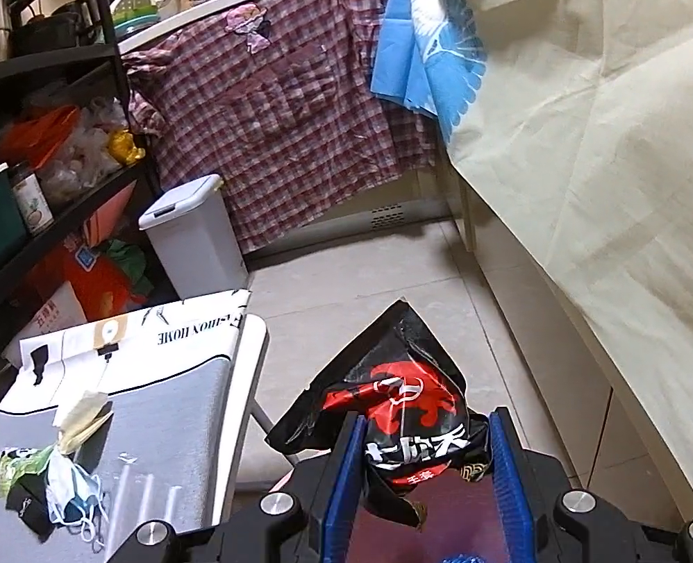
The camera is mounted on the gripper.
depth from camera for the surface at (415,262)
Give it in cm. 112.7 centimetres.
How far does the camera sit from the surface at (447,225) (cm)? 126.2 centimetres.
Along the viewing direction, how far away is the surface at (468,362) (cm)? 76.7 centimetres.
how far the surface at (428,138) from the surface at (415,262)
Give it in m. 0.333 metres.
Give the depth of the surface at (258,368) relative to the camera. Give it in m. 0.416 metres.
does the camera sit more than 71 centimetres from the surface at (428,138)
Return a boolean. True
